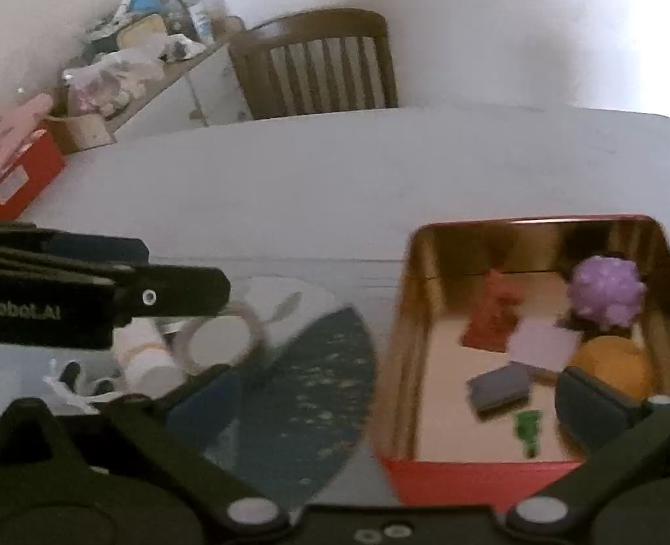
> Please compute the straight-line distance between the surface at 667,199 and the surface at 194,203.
They're about 52.7 centimeters apart.
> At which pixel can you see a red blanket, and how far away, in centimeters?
I don't see a red blanket.
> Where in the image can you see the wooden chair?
318,65
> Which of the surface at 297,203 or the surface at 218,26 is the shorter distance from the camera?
The surface at 297,203, I think.
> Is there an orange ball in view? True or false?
true
